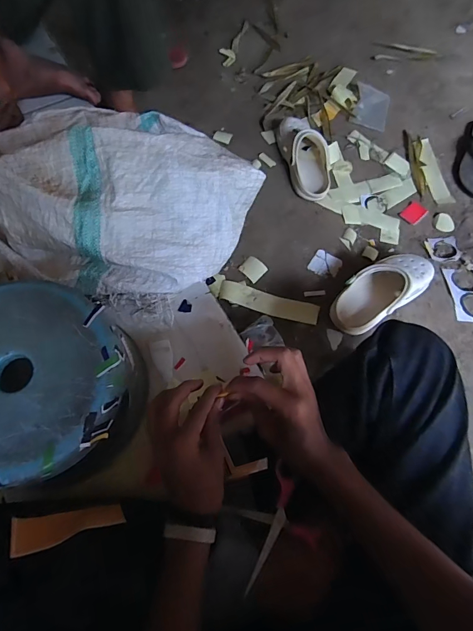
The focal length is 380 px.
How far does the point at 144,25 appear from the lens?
630 millimetres

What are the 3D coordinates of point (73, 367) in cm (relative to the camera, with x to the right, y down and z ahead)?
(-18.4, 5.9, 42.5)

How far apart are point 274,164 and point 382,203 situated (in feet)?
0.911

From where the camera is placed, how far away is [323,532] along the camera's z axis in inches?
17.11

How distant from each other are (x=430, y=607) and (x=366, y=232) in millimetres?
699

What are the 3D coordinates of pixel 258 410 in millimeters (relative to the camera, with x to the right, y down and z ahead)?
(25, 107, 435)

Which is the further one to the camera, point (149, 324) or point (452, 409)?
point (149, 324)

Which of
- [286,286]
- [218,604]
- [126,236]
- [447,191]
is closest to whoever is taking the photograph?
[218,604]

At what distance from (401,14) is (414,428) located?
50.85 inches

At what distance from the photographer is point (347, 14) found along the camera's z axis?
1193mm

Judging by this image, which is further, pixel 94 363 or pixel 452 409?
pixel 452 409

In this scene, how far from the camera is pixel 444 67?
42.44 inches

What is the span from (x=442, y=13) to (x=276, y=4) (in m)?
0.554

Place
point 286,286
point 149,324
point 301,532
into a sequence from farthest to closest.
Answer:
point 286,286
point 149,324
point 301,532

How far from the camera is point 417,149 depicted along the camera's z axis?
37.87 inches

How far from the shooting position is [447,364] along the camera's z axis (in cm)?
49.4

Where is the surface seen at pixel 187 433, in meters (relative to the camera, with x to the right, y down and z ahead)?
(-0.053, 0.129, 0.418)

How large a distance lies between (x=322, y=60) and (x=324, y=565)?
4.109 ft

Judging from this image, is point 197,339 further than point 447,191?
No

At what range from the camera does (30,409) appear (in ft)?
1.337

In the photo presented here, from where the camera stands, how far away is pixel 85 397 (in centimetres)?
41.2

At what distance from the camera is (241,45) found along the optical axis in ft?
3.503

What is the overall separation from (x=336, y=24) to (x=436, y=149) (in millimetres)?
585
